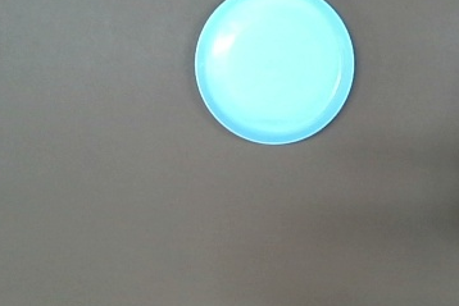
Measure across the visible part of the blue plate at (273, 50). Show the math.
Actual span ≈ 18.4 cm
Edges: (195, 64), (353, 64)
Apparent span = 353 - 195 = 158 px
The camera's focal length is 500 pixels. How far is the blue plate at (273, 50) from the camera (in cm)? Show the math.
Depth = focal length * actual span / apparent span = 500 * 18.4 / 158 = 58.2 cm
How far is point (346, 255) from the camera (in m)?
0.631
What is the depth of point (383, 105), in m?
0.605
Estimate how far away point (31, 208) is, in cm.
61.8
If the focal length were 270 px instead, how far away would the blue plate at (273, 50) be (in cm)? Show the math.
Depth = focal length * actual span / apparent span = 270 * 18.4 / 158 = 31.4 cm
